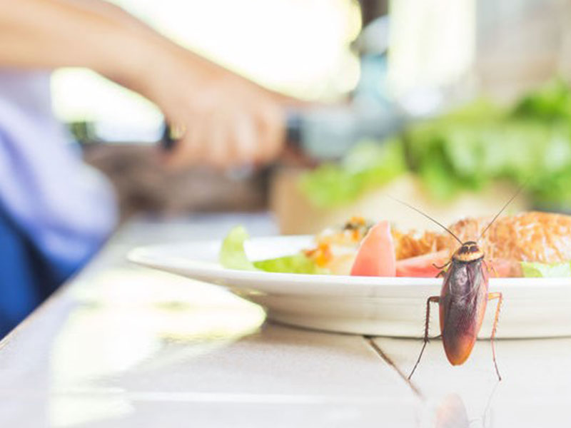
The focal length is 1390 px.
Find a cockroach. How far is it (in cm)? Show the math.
Position in the image: (463, 299)
Endpoints: (456, 364), (522, 186)
Span in pixels = √((522 - 456)² + (364 - 186)²) = 190 px
True span ≈ 6.6 cm
Distance from the camera = focal length · true span / span in pixels = 1390 · 6.6 / 190 = 48.3 cm
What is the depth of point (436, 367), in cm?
51.8
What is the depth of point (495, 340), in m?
0.570
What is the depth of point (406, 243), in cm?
61.6
